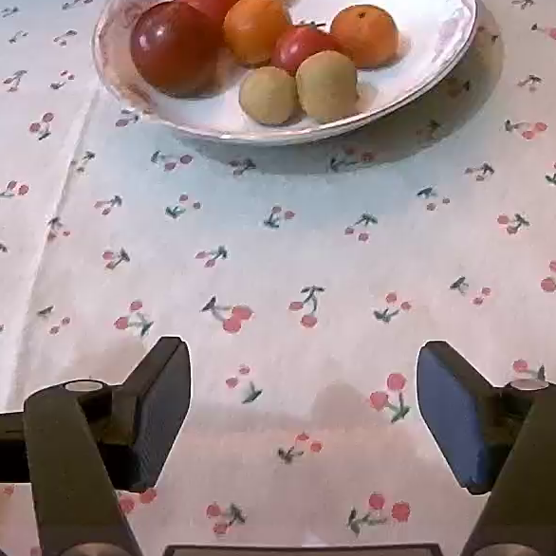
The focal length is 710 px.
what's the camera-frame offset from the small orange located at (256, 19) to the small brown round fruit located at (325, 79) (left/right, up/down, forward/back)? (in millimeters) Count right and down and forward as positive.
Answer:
[31, 34, -33]
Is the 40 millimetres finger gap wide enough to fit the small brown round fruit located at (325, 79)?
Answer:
Yep
